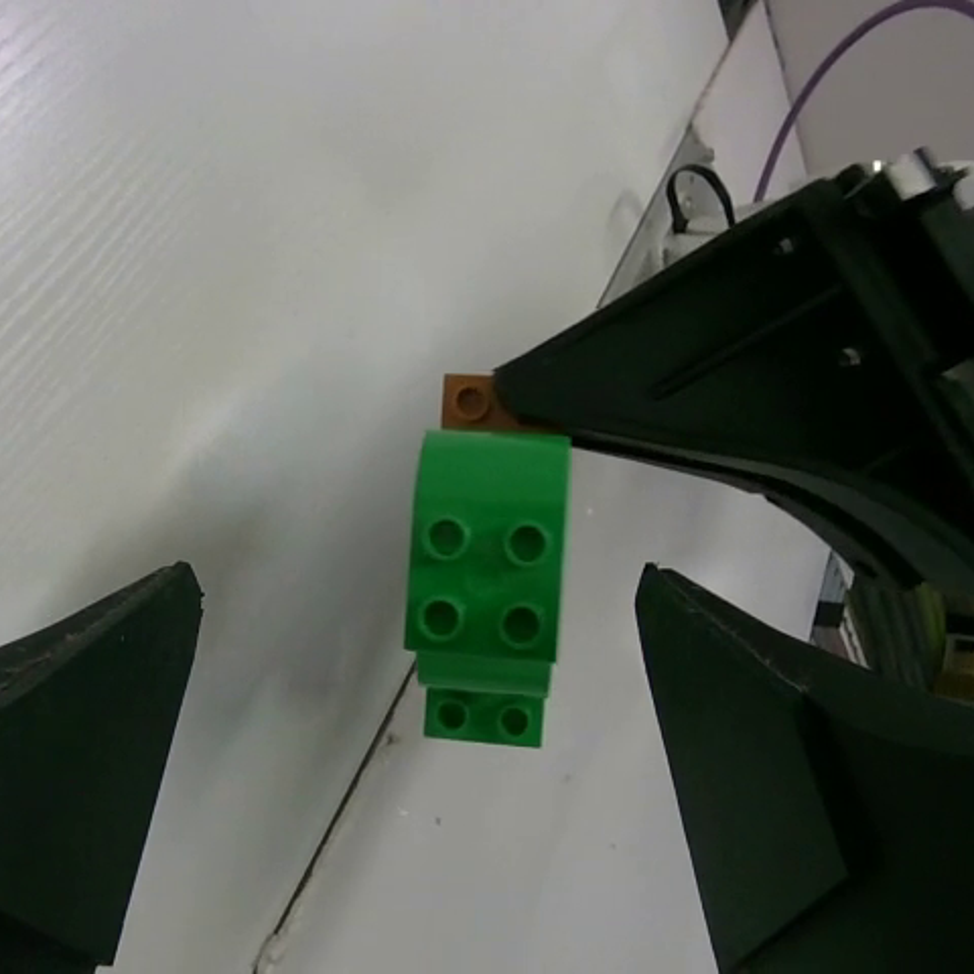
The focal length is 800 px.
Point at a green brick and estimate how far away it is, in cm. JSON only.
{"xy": [485, 719], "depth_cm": 20.7}
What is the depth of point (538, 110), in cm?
43.6
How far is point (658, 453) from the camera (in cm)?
20.6
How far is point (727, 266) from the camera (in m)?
0.19
